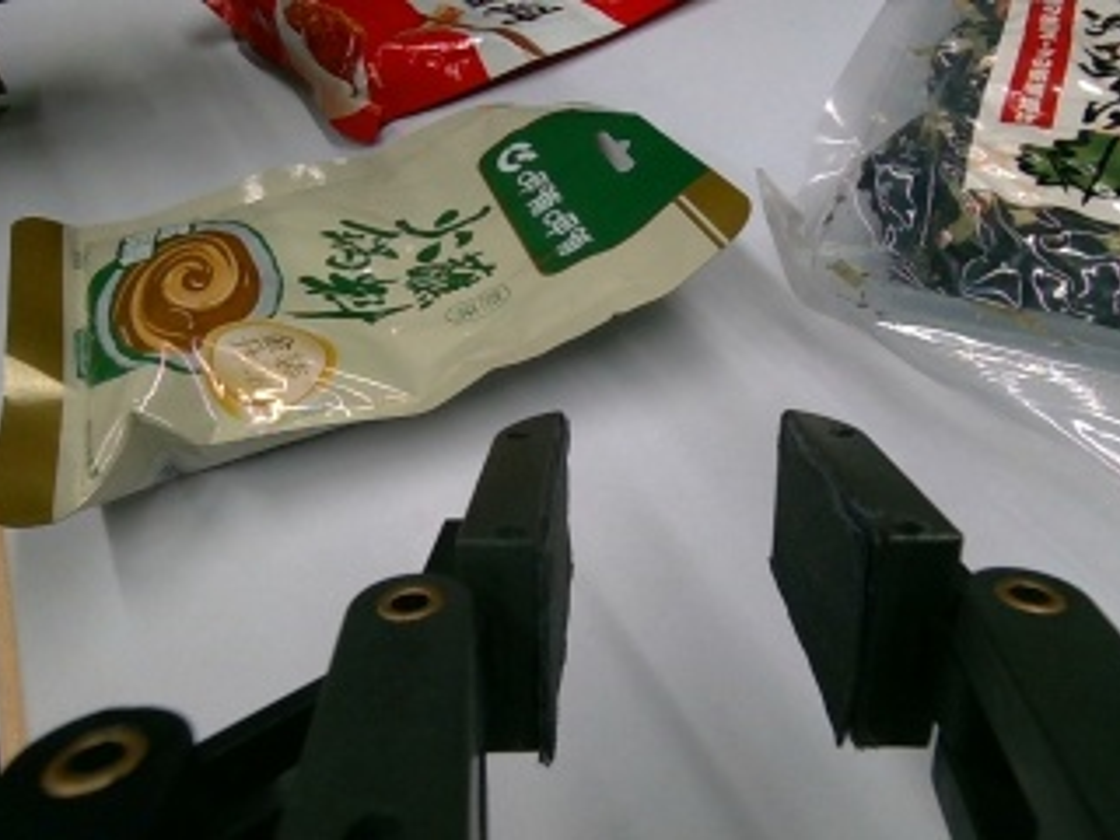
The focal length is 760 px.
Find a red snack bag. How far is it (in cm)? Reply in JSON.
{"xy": [386, 57], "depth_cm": 26.0}
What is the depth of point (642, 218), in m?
0.188
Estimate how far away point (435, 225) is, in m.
0.224
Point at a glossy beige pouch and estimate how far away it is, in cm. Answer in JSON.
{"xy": [285, 309], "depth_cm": 18.9}
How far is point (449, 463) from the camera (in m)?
0.174
